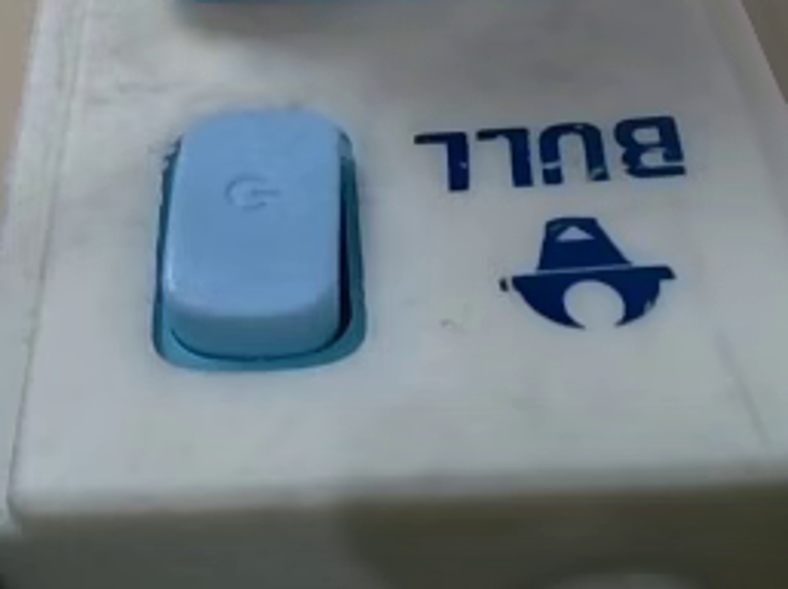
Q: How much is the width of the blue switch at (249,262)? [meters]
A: 0.011 meters.
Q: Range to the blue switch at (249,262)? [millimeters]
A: 71 millimeters.
